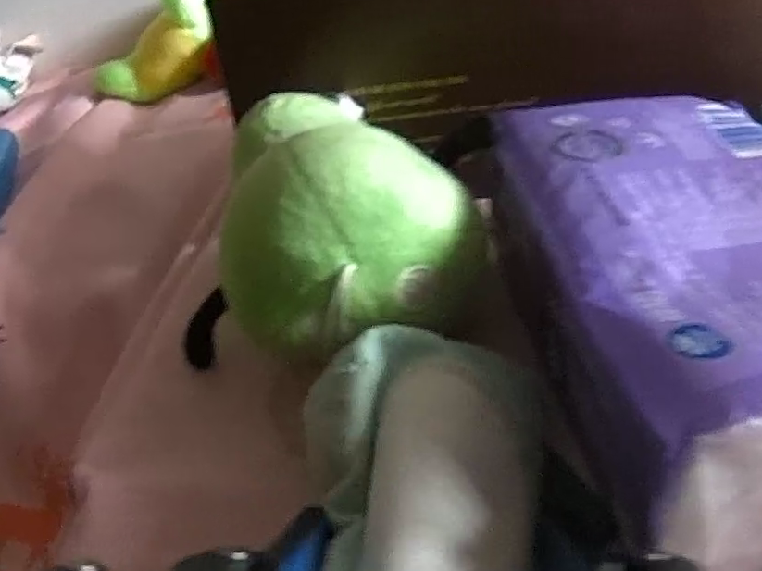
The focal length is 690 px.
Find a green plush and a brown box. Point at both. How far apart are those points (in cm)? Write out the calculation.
Green plush: pixel (340, 241), depth ≈ 16.9 cm
Brown box: pixel (562, 18), depth ≈ 23.6 cm
Offset across the image ≈ 12.2 cm
Depth offset = 23.6 - 16.9 = 6.7 cm
Straight-line distance = √(offset across the image² + depth offset²) = √(12.2² + 6.7²) = 13.9 cm
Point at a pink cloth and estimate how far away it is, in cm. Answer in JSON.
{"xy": [43, 389], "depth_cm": 28.8}
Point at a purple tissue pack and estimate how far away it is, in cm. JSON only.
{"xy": [738, 296], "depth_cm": 13.5}
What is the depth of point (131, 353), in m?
0.26
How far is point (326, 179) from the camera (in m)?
0.17
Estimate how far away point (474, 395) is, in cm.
13.5
